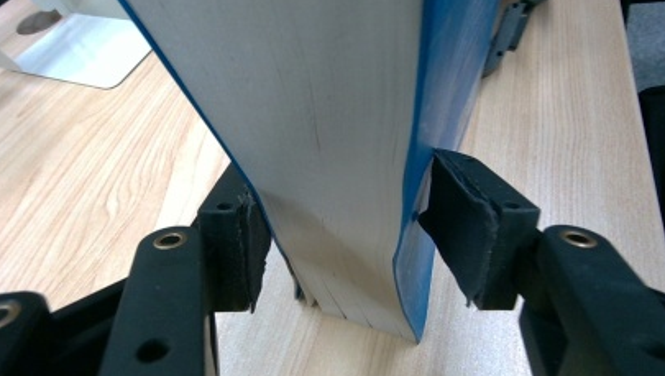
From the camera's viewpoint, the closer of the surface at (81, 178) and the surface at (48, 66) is the surface at (81, 178).
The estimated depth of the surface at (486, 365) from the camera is 14.0 cm.
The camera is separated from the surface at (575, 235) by 7.1 cm.
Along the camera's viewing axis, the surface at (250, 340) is 15.7 cm out.
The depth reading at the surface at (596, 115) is 19.9 cm.
